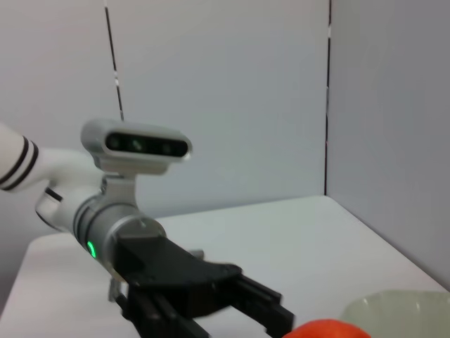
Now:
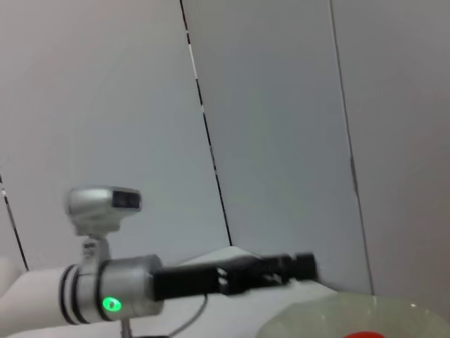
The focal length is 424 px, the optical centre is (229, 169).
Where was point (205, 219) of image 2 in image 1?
[305, 163]
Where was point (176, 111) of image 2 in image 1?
[300, 43]
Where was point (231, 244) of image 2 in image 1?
[325, 193]
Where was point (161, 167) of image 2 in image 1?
[271, 101]
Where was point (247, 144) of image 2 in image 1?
[372, 96]
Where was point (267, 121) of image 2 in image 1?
[405, 77]
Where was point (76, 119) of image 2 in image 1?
[198, 37]
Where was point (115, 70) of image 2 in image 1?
out of view
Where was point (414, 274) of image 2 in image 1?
out of view
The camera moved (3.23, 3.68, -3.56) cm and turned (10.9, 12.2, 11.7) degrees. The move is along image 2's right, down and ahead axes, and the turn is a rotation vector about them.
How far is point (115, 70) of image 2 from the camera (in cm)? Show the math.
Same point in image 1: out of view, so can't triangulate
Depth by eye ≈ 82.5 cm
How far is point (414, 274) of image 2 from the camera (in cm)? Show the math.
Same point in image 1: out of view, so can't triangulate
Depth by eye ≈ 54.0 cm
